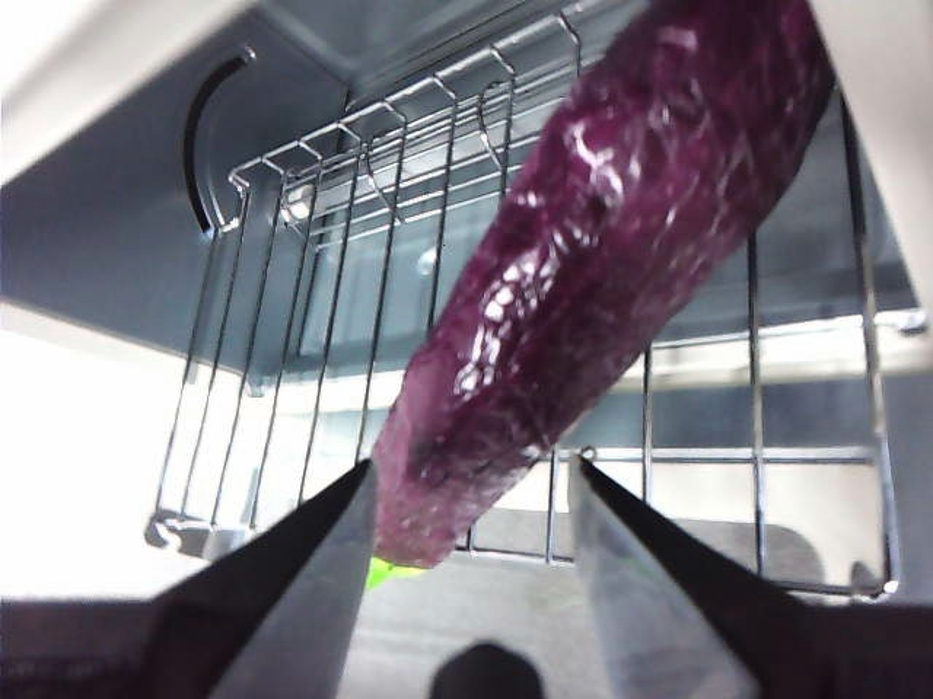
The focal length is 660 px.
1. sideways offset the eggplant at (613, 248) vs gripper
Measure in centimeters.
right: 2.3 cm
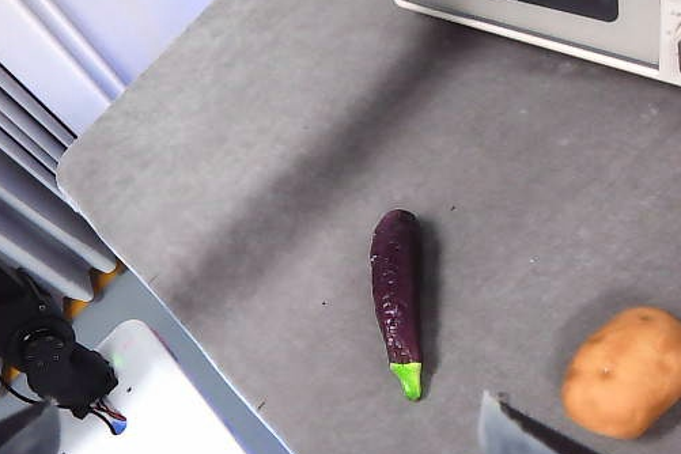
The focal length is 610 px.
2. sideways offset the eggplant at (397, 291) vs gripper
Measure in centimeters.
right: 9.7 cm
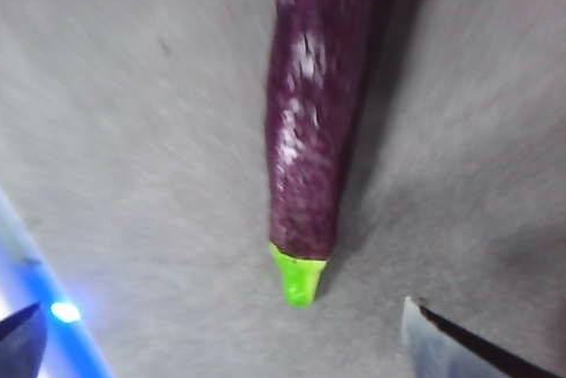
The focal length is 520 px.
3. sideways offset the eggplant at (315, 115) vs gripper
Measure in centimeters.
right: 3.1 cm
